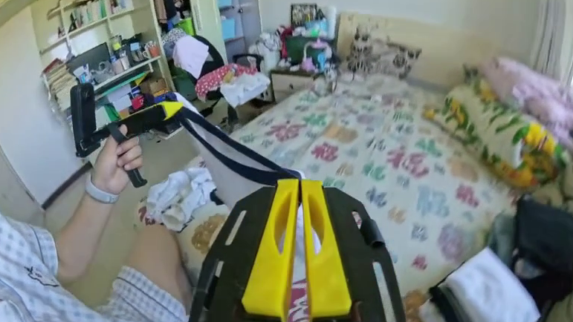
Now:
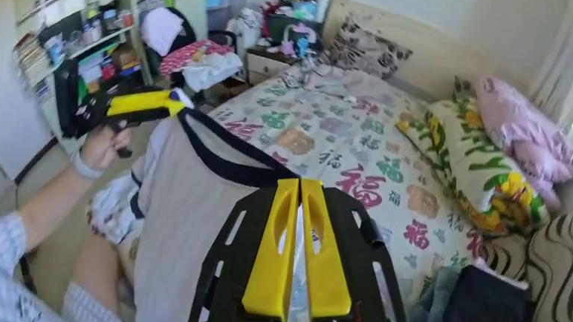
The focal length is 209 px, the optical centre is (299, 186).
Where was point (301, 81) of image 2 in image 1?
[328, 89]
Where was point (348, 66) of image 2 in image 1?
[367, 72]
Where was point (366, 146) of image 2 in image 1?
[401, 132]
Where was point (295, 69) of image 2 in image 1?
[320, 81]
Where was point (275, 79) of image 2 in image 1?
[304, 91]
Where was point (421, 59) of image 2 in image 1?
[430, 56]
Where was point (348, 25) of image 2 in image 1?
[360, 36]
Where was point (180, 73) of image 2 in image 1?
[217, 91]
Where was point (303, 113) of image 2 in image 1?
[339, 113]
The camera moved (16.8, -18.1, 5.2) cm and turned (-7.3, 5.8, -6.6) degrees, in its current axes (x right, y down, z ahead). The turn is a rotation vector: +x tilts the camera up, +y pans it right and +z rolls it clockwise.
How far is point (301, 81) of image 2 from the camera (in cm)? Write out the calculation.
In image 1: (328, 89)
Lens distortion: too large to triangulate
Depth by eye ≈ 145.8 cm
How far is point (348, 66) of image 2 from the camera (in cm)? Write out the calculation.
In image 1: (367, 72)
Lens distortion: too large to triangulate
Depth by eye ≈ 154.0 cm
